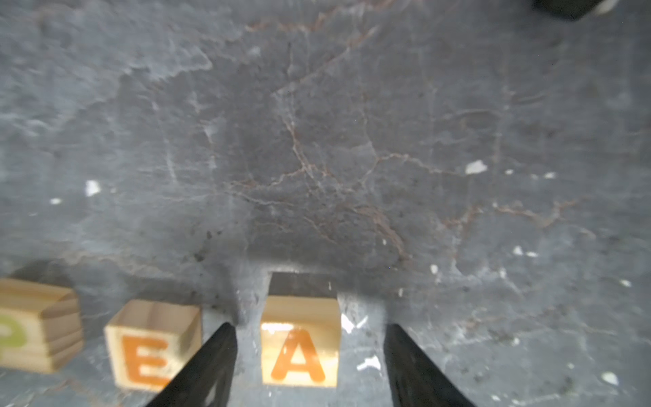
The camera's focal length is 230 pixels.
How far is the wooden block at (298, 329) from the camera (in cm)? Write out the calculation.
Physical size: about 2.9 cm
Endpoints: (260, 328), (340, 331)
Size in pixels = sqrt((340 - 260)^2 + (331 - 328)^2) = 80 px
Distance from the camera = focal length * physical size / size in pixels = 230 * 2.9 / 80 = 8.3 cm
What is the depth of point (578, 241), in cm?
8.5
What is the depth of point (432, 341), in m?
0.100
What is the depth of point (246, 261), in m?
0.090
